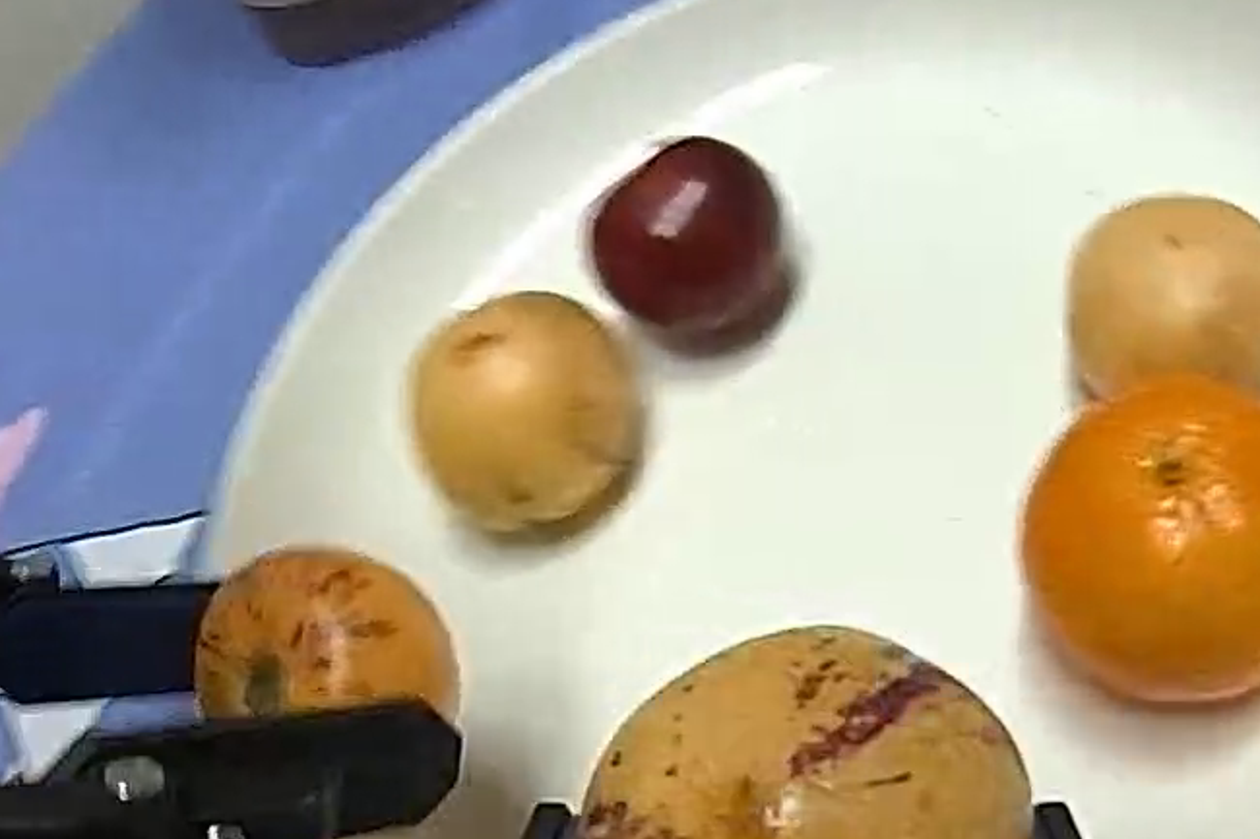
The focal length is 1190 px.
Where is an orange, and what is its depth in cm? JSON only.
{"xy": [1175, 531], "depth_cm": 15.2}
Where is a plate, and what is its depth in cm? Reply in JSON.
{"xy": [948, 103], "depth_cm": 25.5}
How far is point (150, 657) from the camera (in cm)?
16.3
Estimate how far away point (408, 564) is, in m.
0.24
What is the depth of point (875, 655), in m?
0.11
